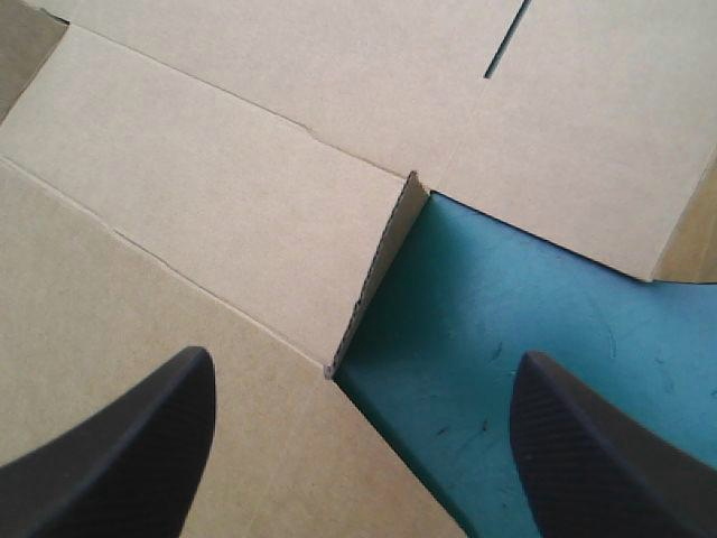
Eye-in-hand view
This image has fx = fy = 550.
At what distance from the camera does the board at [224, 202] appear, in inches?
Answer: Depth: 12.4 in.
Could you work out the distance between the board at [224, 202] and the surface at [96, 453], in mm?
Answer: Looks like 245 mm.
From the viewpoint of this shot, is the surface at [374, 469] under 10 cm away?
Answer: no
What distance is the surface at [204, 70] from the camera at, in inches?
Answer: Its depth is about 13.3 in.
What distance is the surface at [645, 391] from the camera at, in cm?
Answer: 22.5 cm.
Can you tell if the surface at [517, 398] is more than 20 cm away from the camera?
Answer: no
